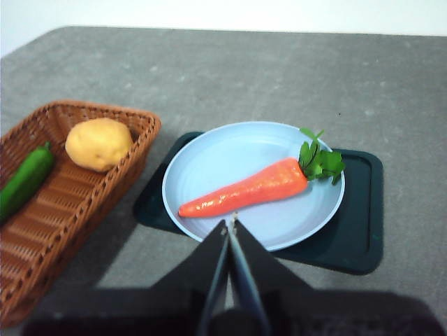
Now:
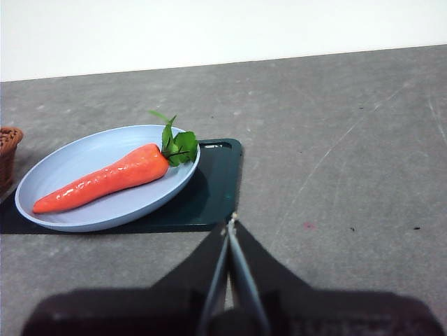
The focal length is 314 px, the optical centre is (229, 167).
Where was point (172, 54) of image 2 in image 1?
[288, 16]
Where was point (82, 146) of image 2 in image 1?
[212, 139]
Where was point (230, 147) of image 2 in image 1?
[369, 165]
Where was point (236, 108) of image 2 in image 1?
[367, 104]
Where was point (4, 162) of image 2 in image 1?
[144, 151]
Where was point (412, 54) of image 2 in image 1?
out of view
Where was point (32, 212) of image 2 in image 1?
[177, 215]
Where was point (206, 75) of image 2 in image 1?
[326, 48]
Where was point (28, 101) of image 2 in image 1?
[140, 59]
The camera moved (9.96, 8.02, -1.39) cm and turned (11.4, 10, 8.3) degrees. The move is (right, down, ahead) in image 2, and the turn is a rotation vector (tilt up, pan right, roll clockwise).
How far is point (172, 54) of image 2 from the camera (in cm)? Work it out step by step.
Same point in image 1: (288, 16)
Lens distortion: small
Corrected for the turn = (288, 16) rotated by (-11.4, -10, -8.3) degrees = (214, 86)
Parallax in x = 214 - 172 = 42 px
Pixels from centre = 214 - 229 = -15 px
Depth = (focal length · move right - pixels from centre · move ahead) / parallax = (314 · 9.96 - (-15) · (-1.39)) / 42 = (3127.44 - 20.85) / 42 = 3106.59 / 42 = 74.0 cm
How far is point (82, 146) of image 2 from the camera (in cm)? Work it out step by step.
Same point in image 1: (212, 139)
Lens distortion: small
Corrected for the turn = (212, 139) rotated by (-11.4, -10, -8.3) degrees = (156, 209)
Parallax in x = 156 - 82 = 74 px
Pixels from centre = 156 - 229 = -73 px
Depth = (focal length · move right - pixels from centre · move ahead) / parallax = (314 · 9.96 - (-73) · (-1.39)) / 74 = (3127.44 - 101.47) / 74 = 3025.97 / 74 = 40.9 cm
